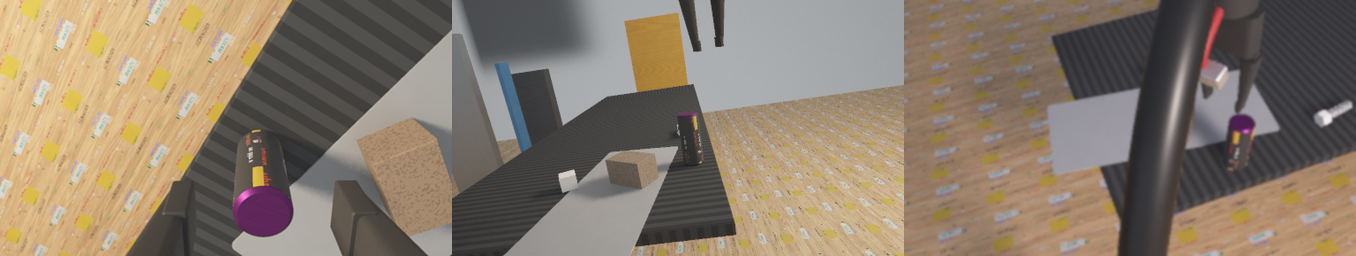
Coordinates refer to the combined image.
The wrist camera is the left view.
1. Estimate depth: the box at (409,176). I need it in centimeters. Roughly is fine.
About 36 cm
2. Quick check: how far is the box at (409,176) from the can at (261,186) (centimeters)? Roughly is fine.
About 17 cm
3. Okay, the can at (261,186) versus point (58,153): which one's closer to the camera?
The can at (261,186)
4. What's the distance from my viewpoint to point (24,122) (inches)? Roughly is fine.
About 56 in
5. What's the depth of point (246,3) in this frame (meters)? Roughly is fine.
About 1.20 m
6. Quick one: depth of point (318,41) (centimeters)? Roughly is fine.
About 38 cm
